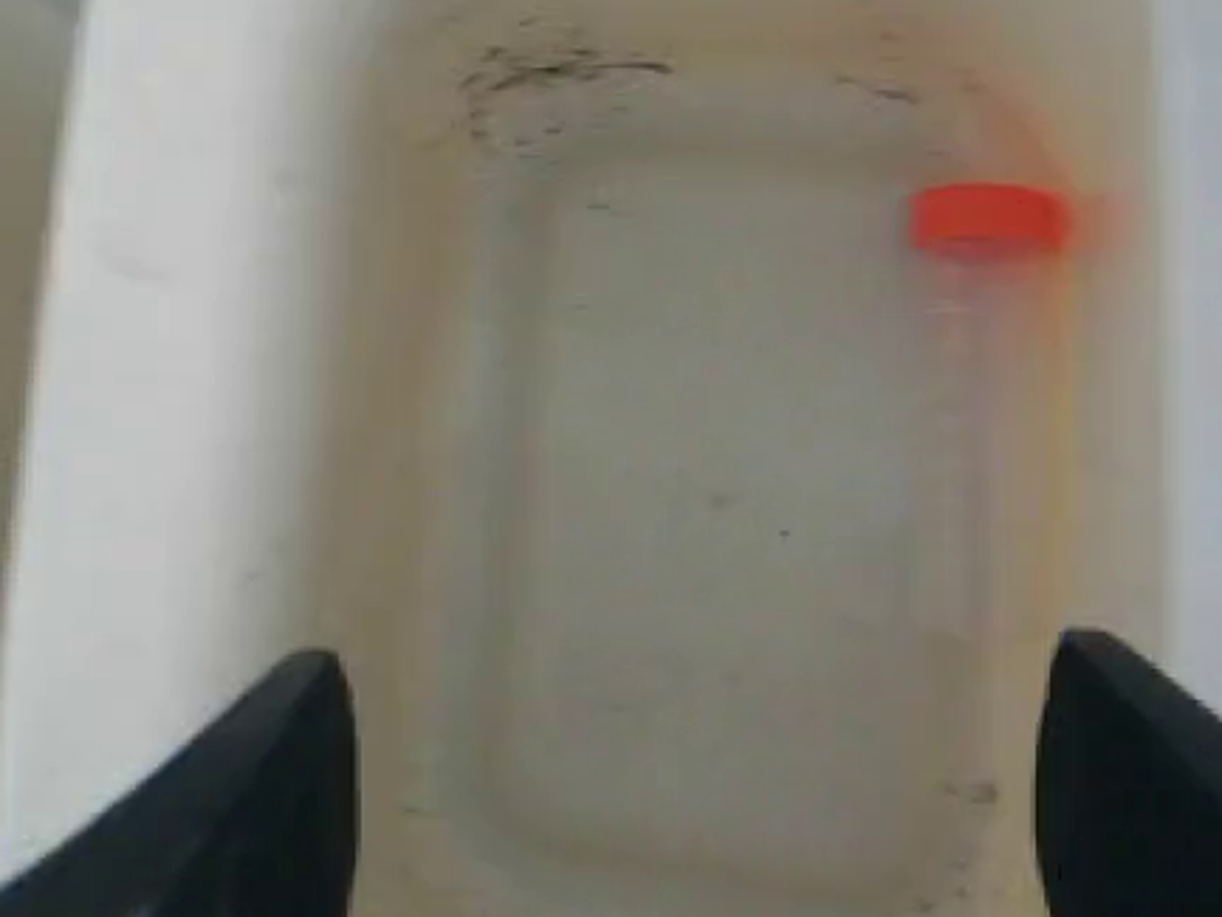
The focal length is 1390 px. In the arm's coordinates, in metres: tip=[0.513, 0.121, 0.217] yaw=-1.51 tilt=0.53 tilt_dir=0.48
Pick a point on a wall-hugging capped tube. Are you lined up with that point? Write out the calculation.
Wall-hugging capped tube: pixel (989, 221)
Going straight down, the gripper lands at: (885, 614)
Error right in the picture ≈ 0.024 m
Error up in the picture ≈ 0.090 m
Picture right, in the arm's axes = (cos(yaw), sin(yaw)) = (cos(-1.51), sin(-1.51)) = (0.061, -0.998)
Picture up, in the arm's axes = (-sin(yaw), cos(yaw)) = (0.998, 0.061)
Move = error right * picture right + error up * picture up = 0.024 * (0.061, -0.998) + 0.090 * (0.998, 0.061) = (0.091, -0.018) m
Target = tip + move = (0.513, 0.121) + (0.091, -0.018) = (0.604, 0.103) m
Distance to move = sqrt(0.091^2 + (-0.018)^2) = 0.093 m
Lined up (within 0.02 m)? 0.093 >= 0.02, so no
